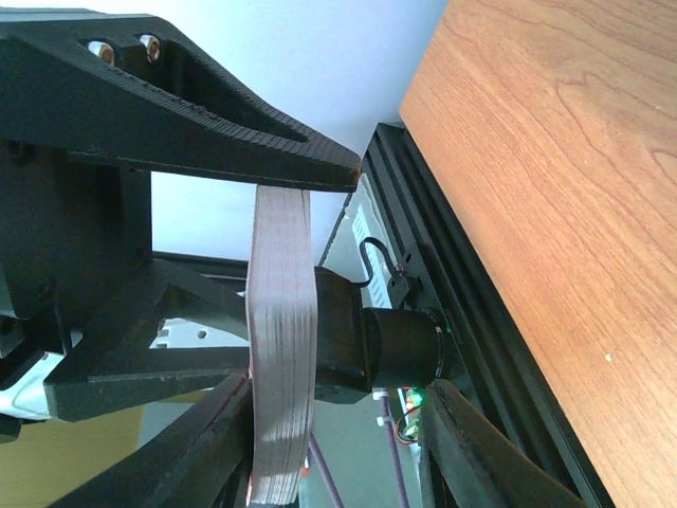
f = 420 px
the spot at (124, 74) depth (from camera) = 8 cm
the spot at (303, 262)-the spot at (39, 260) closer to camera = the spot at (303, 262)
depth of the spot at (19, 21) = 8 cm
excess range of the spot at (374, 120) relative to the spot at (493, 398) = 25 cm
spatial distance the spot at (124, 74) to the spot at (493, 398) = 28 cm
depth of the spot at (579, 323) = 22 cm
